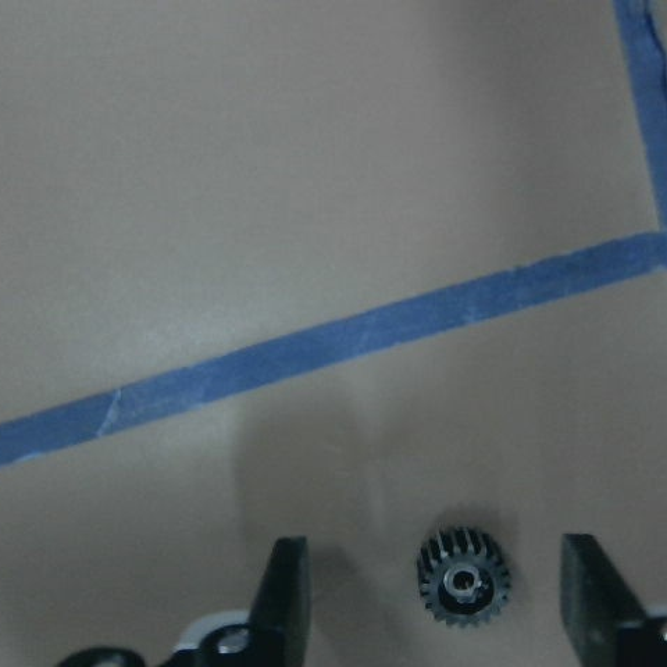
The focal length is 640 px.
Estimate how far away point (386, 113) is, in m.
0.14
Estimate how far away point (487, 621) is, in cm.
16.1
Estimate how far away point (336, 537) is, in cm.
15.9
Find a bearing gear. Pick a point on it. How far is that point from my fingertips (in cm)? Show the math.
Where the fingertips would meet: at (433, 567), depth ≈ 16.0 cm
Bearing gear: at (460, 566), depth ≈ 15.5 cm
Forward = object depth - fingertip depth = 15.5 - 16.0 = -0.5 cm
Right of the fingertips ≈ 0.6 cm
Down from the fingertips ≈ -0.2 cm
Straight-line distance = √(forward² + right² + down²) = √((-0.5)² + 0.6² + (-0.2)²) = 0.8 cm
